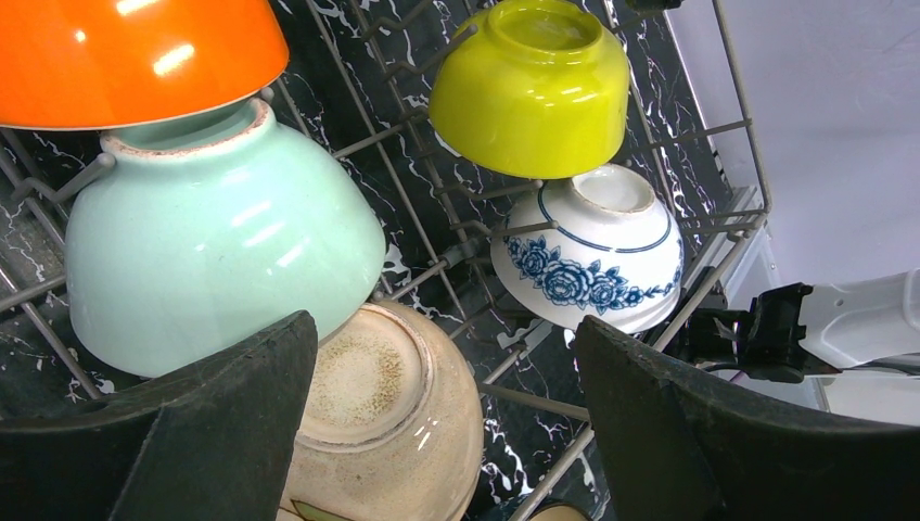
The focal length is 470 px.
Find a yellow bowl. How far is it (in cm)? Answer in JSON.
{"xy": [532, 84], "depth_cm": 21.5}
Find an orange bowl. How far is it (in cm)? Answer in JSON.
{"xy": [113, 62], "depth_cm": 13.5}
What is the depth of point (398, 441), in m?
0.157
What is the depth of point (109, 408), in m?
0.073
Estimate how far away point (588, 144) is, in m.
0.232
